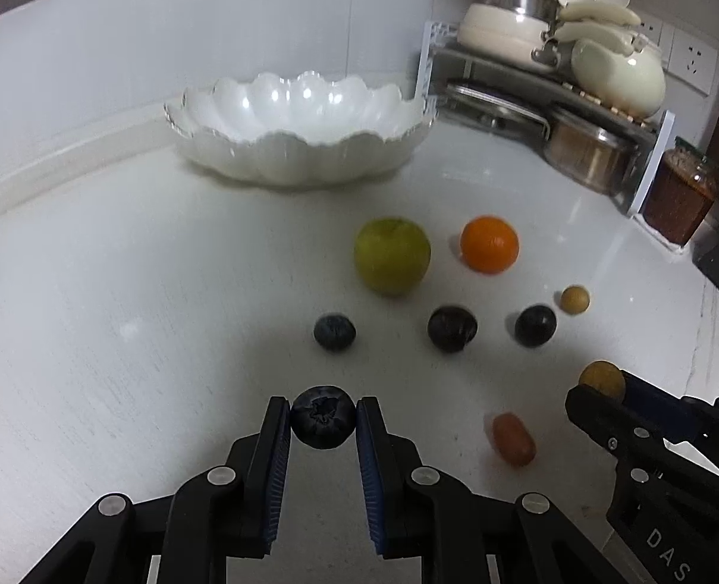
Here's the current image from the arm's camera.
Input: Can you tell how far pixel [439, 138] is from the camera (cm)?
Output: approximately 48.4 cm
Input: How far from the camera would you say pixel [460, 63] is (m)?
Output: approximately 0.600 m
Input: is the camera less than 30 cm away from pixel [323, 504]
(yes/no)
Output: yes
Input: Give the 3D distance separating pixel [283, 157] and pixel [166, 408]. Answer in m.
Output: approximately 0.197 m
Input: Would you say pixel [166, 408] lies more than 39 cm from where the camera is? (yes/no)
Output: no
